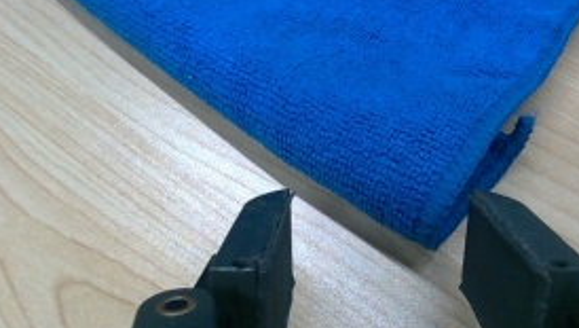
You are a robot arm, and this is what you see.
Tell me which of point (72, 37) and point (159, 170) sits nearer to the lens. point (159, 170)
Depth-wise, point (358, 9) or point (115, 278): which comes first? point (115, 278)
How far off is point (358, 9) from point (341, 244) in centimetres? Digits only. 8.6
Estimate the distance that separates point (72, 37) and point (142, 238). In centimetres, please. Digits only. 9.0
